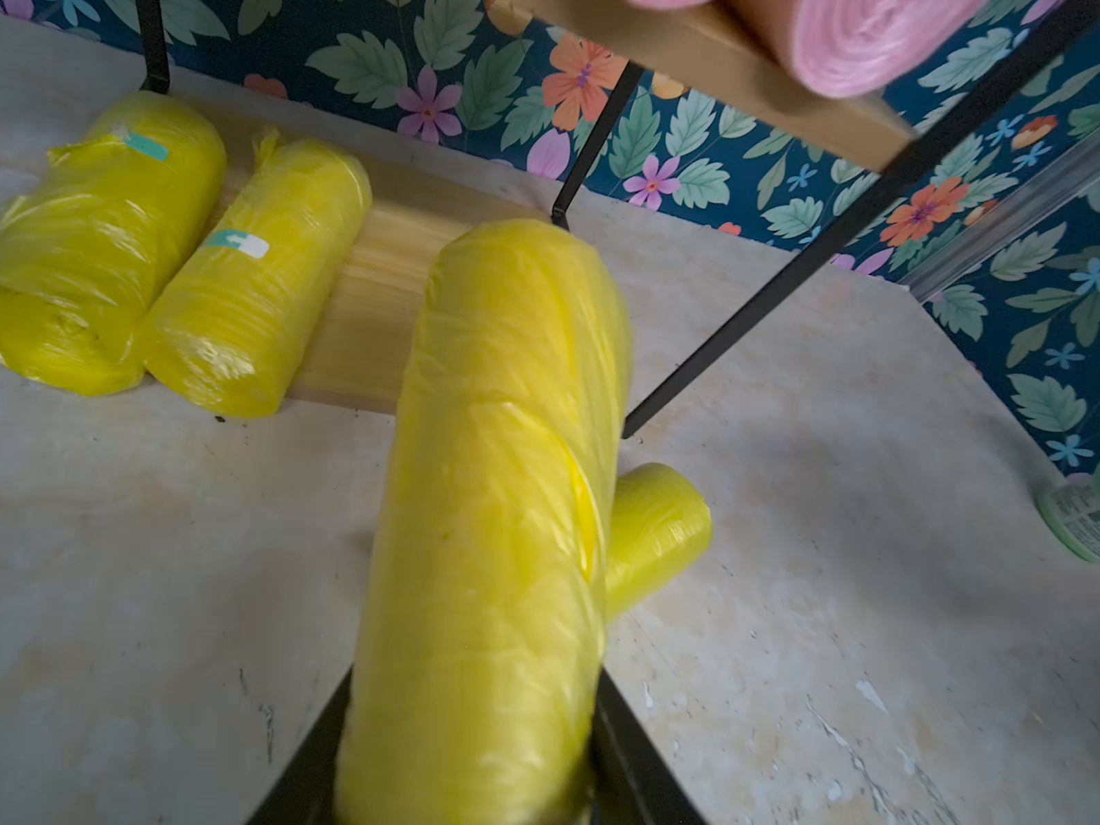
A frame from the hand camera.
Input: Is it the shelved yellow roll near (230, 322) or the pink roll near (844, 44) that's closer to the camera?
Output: The pink roll.
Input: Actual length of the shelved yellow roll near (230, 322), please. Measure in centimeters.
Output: 13.7 cm.
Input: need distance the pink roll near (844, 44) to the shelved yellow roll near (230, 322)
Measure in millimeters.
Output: 196 mm.
